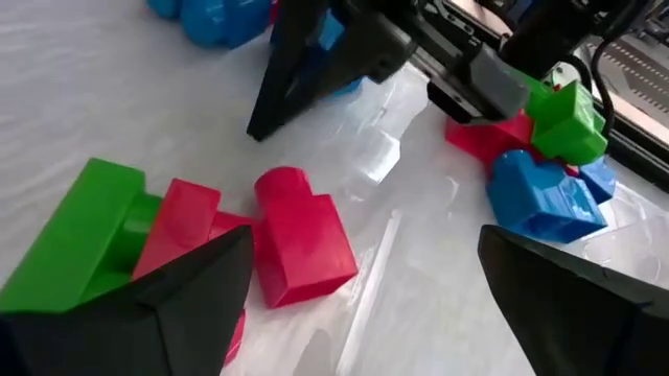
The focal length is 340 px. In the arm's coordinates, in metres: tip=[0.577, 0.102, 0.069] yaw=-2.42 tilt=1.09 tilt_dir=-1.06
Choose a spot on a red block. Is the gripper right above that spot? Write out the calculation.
Red block: pixel (298, 235)
Spot straight below the gripper: (327, 288)
Gap right in the image ≈ -0.015 m
Gap up in the image ≈ 0.017 m
Image right, in the arm's axes = (cos(yaw), sin(yaw)) = (cos(-2.42), sin(-2.42)) = (-0.751, -0.661)
Image up, in the arm's axes = (-sin(yaw), cos(yaw)) = (0.661, -0.751)
Move = gap right × image right + gap up × image up = -0.015 × (-0.751, -0.661) + 0.017 × (0.661, -0.751) = (0.023, -0.003) m
Target = tip + move = (0.577, 0.102) + (0.023, -0.003) = (0.600, 0.099) m
Distance to move = √(0.023² + (-0.003)²) = 0.023 m
Lined up (within 0.02 m)? 0.023 ≥ 0.02, so no
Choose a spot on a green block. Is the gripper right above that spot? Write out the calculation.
Green block: pixel (79, 235)
Spot straight below the gripper: (327, 288)
Gap right in the image ≈ -0.086 m
Gap up in the image ≈ 0.001 m
Image right, in the arm's axes = (cos(yaw), sin(yaw)) = (cos(-2.42), sin(-2.42)) = (-0.751, -0.661)
Image up, in the arm's axes = (-sin(yaw), cos(yaw)) = (0.661, -0.751)
Move = gap right × image right + gap up × image up = -0.086 × (-0.751, -0.661) + 0.001 × (0.661, -0.751) = (0.065, 0.056) m
Target = tip + move = (0.577, 0.102) + (0.065, 0.056) = (0.642, 0.158) m
Distance to move = √(0.065² + 0.056²) = 0.086 m
Lined up (within 0.02 m)? 0.086 ≥ 0.02, so no
